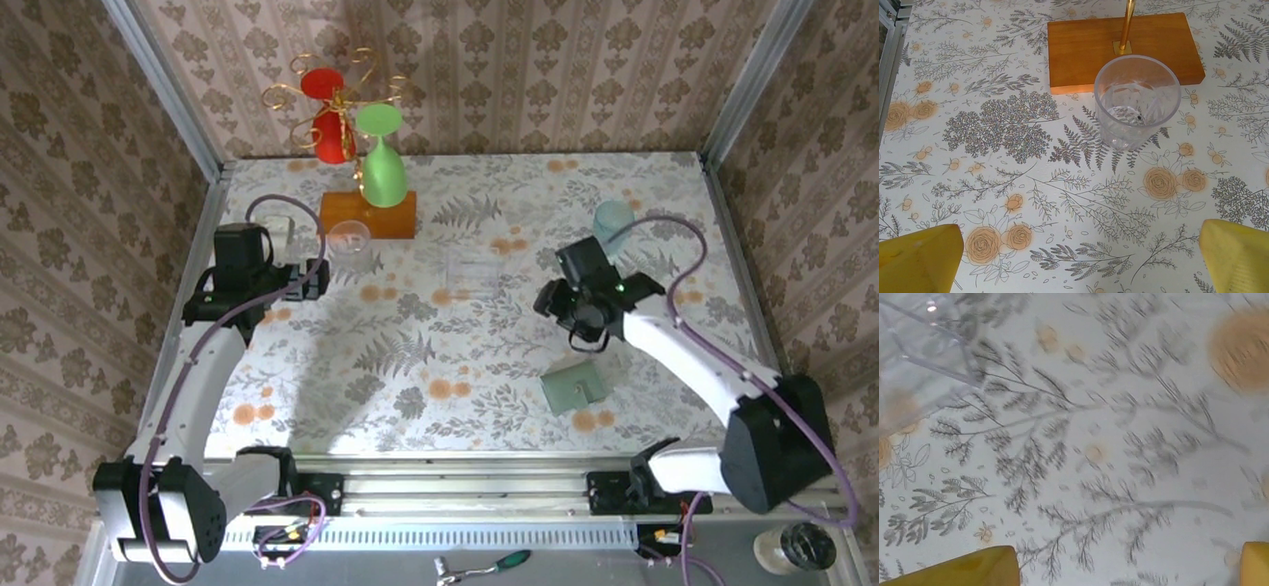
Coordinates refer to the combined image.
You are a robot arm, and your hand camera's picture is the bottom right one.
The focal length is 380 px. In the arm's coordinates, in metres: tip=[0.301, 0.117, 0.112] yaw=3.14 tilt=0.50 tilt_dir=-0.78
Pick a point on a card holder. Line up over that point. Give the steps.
Card holder: at (896, 348)
Going straight down, the gripper lands at: (1202, 473)
Gap right in the picture ≈ -0.195 m
Gap up in the picture ≈ 0.071 m
Picture right, in the arm's axes = (cos(yaw), sin(yaw)) = (cos(3.14), sin(3.14)) = (-1.000, 0.002)
Picture up, in the arm's axes = (-sin(yaw), cos(yaw)) = (-0.002, -1.000)
Move = gap right × picture right + gap up × picture up = -0.195 × (-1.000, 0.002) + 0.071 × (-0.002, -1.000) = (0.195, -0.071) m
Target = tip + move = (0.301, 0.117) + (0.195, -0.071) = (0.496, 0.046) m
Length of the move = √(0.195² + (-0.071)²) = 0.208 m
Lined up to begin with (within 0.02 m)? 0.208 ≥ 0.02, so no
